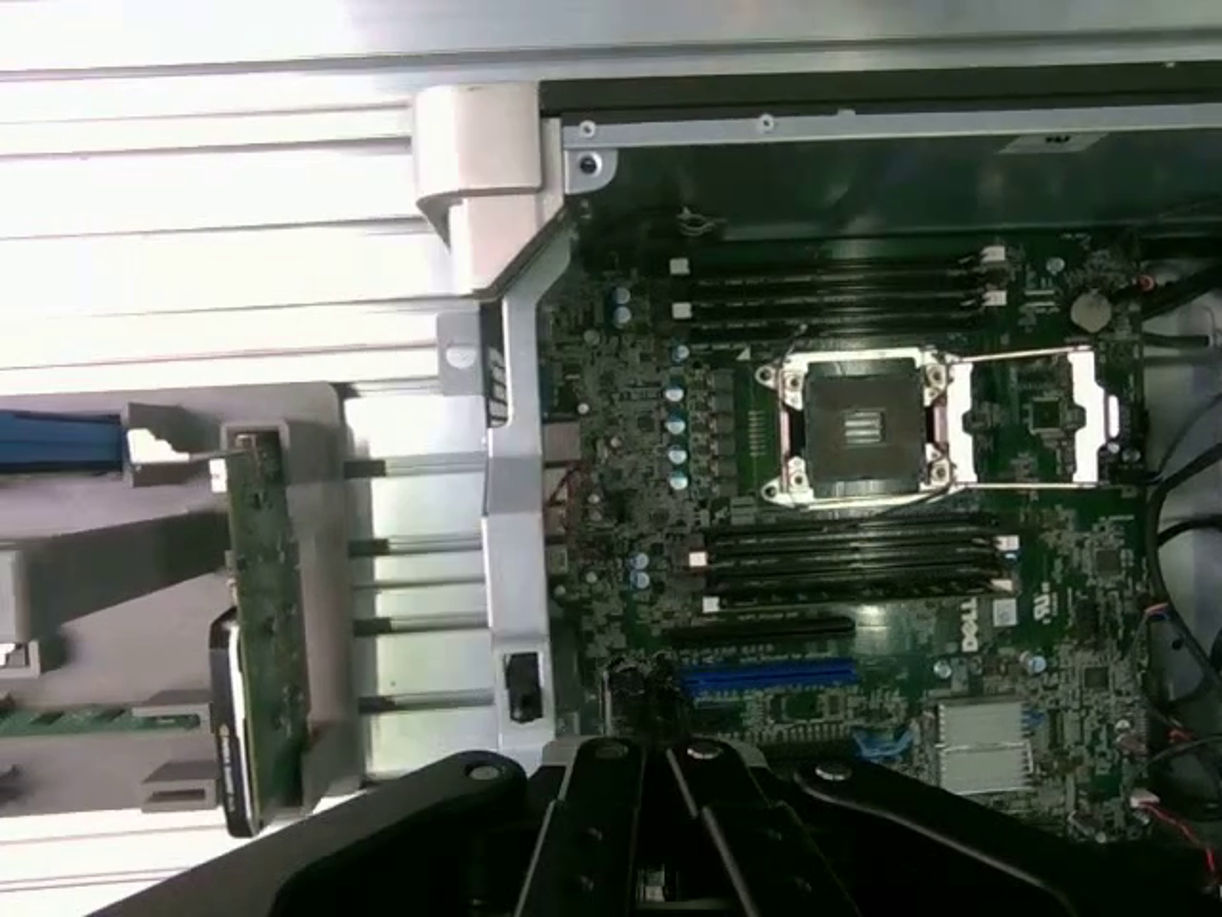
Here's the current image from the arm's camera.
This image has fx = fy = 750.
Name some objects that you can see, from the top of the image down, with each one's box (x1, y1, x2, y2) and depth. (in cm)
green circuit board: [540, 233, 1146, 839]; 36.8 cm
black cable: [1140, 262, 1222, 321]; 37.3 cm
black cable: [1142, 332, 1212, 350]; 37.5 cm
blue plastic part: [0, 411, 124, 474]; 27.7 cm
green circuit board: [225, 430, 309, 818]; 31.5 cm
black cable: [1157, 514, 1222, 546]; 37.8 cm
blue plastic part: [682, 657, 857, 695]; 36.2 cm
green circuit board: [0, 705, 200, 737]; 35.1 cm

